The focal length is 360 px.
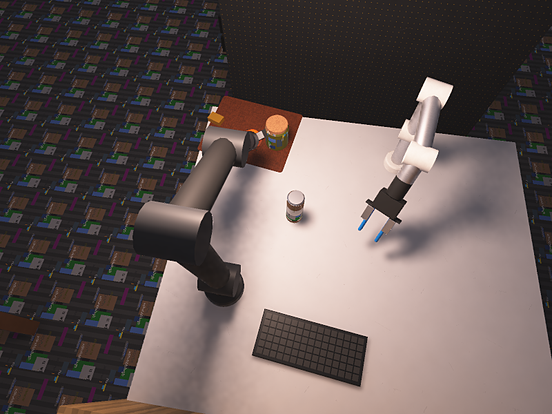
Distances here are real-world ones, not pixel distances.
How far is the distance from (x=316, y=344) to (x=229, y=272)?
1.051 ft

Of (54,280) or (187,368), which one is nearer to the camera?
(187,368)

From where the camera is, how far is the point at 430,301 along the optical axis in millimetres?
1072

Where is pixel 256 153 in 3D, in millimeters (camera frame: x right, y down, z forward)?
(-71, -192, 1301)

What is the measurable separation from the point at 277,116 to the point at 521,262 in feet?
2.96

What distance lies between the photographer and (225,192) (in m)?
1.23

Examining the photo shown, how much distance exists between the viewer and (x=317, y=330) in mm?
1023

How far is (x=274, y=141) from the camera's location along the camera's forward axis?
124.9 cm

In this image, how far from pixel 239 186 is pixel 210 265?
54.4cm

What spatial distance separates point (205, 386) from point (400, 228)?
748mm

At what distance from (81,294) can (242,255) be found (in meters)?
1.36

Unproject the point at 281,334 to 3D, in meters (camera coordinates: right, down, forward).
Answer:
(0.015, 0.358, 1.018)

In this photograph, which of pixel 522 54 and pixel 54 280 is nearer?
pixel 522 54

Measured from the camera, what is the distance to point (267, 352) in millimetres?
995

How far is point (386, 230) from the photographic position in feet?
3.33

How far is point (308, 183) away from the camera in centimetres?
124.6

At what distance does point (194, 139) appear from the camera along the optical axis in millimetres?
2482

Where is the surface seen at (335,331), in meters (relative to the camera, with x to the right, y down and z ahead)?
(0.168, 0.350, 1.018)

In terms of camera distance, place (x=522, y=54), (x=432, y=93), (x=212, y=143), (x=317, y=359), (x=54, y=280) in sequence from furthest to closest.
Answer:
(x=54, y=280)
(x=522, y=54)
(x=317, y=359)
(x=432, y=93)
(x=212, y=143)

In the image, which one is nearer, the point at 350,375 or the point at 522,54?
the point at 350,375

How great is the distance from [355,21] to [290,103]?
514 millimetres

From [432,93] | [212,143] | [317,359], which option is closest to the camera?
[212,143]

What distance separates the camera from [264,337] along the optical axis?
1.01 metres
